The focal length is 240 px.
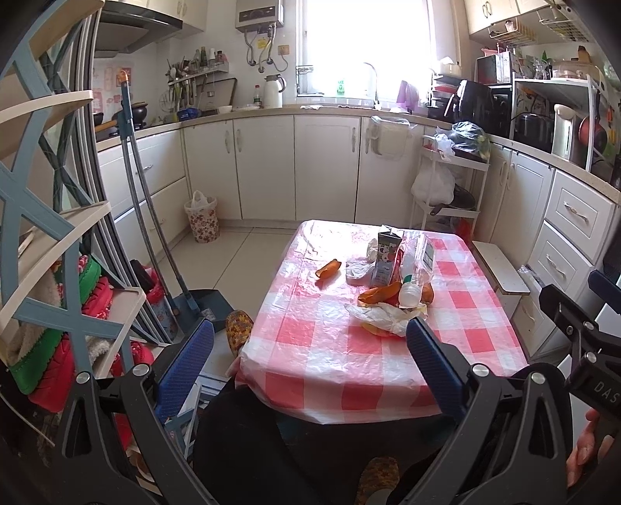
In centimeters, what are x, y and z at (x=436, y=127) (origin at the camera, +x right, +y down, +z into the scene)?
(70.5, -68.6, 105.7)

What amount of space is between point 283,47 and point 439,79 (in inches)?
45.61

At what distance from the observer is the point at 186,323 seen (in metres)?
0.808

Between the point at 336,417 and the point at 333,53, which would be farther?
the point at 333,53

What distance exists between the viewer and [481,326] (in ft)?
1.158

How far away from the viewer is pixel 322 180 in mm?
1353

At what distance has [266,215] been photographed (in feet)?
4.989

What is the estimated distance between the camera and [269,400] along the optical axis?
0.291 meters

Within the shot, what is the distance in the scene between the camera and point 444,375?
0.227ft

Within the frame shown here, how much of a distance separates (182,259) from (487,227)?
176.0 cm

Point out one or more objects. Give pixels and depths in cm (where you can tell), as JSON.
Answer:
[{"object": "floral waste bin", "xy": [202, 222], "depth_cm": 136.9}, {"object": "table", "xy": [310, 350], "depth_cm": 33.7}, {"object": "clear plastic bottle", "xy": [417, 266]}, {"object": "milk carton", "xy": [385, 255], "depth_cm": 41.1}]

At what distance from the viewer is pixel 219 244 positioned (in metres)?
1.430

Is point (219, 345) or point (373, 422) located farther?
point (219, 345)

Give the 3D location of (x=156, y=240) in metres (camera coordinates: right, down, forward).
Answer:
(-0.877, -0.066, 1.179)

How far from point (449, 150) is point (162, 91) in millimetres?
2080

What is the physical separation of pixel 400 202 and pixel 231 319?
3.659ft

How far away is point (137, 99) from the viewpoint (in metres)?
1.186

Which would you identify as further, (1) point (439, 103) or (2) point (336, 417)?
(1) point (439, 103)
